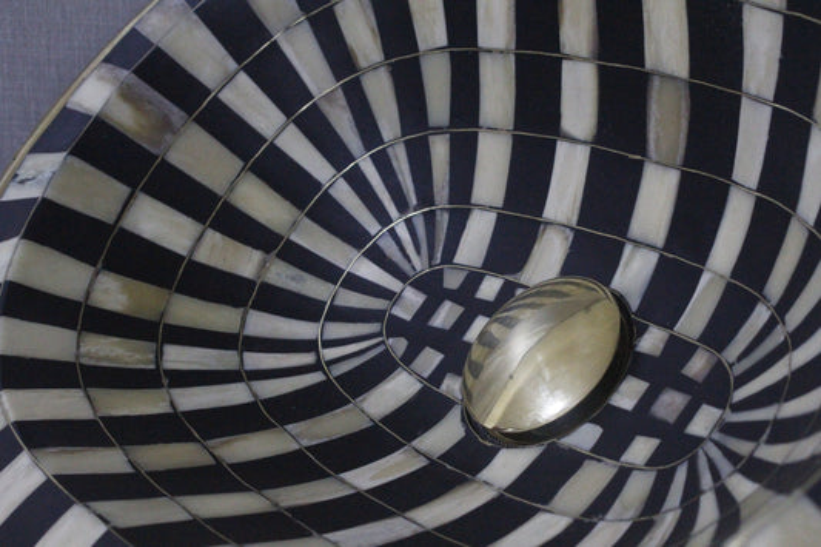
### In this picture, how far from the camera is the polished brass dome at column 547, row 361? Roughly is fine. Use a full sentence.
The distance from the camera to the polished brass dome at column 547, row 361 is 47 cm.

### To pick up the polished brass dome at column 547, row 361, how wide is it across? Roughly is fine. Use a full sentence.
A gripper closing on the polished brass dome at column 547, row 361 needs an opening of about 6 cm.

